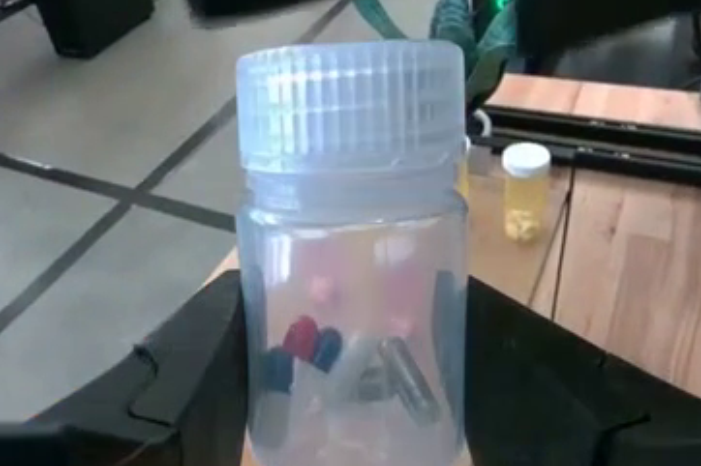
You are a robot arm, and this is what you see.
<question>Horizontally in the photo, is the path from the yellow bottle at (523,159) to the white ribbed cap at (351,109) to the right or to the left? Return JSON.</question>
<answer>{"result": "left"}</answer>
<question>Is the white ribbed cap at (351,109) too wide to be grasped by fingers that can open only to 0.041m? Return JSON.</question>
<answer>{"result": false}</answer>
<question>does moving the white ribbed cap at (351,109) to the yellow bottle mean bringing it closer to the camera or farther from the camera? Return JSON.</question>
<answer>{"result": "farther"}</answer>
